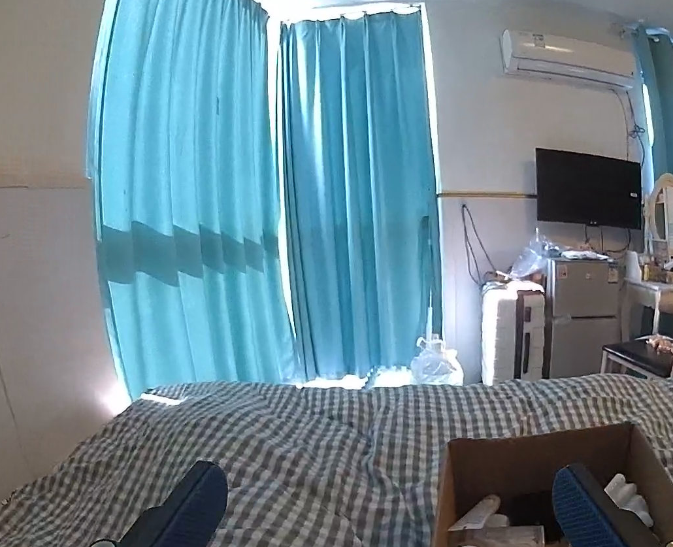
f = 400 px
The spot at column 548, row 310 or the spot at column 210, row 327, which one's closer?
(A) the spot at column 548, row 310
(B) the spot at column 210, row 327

B

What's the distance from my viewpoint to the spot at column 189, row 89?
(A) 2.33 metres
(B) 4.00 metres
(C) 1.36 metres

C

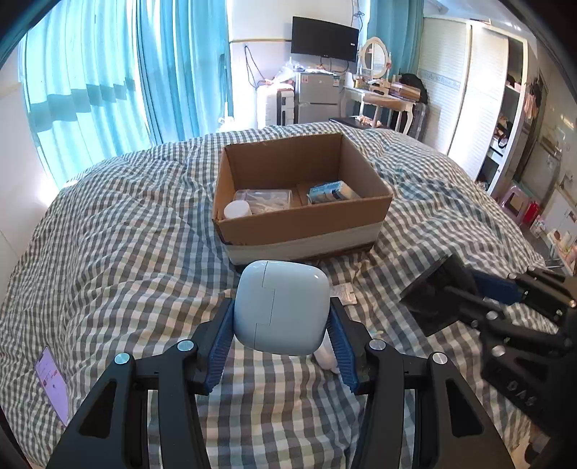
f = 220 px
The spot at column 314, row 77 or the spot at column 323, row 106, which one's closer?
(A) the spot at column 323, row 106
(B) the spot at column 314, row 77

B

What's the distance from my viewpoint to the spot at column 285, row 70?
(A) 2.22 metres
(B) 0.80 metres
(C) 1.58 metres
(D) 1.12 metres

C

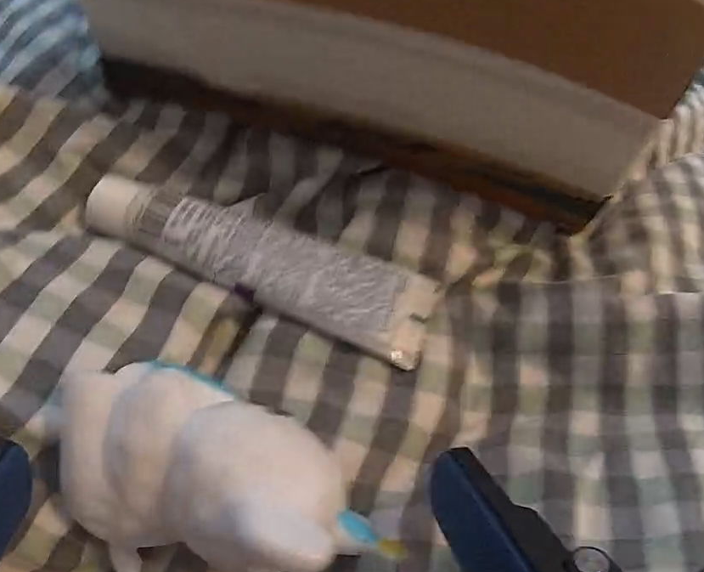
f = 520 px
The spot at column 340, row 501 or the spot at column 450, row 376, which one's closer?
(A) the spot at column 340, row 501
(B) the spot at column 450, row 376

A

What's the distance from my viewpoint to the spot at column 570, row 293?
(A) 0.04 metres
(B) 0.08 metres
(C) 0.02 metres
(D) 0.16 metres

D

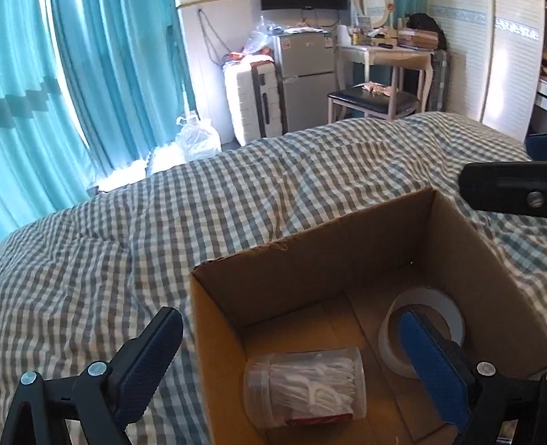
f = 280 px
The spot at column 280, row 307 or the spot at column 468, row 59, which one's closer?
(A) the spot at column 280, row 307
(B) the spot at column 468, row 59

A

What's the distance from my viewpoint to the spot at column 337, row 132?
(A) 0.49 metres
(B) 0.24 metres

A

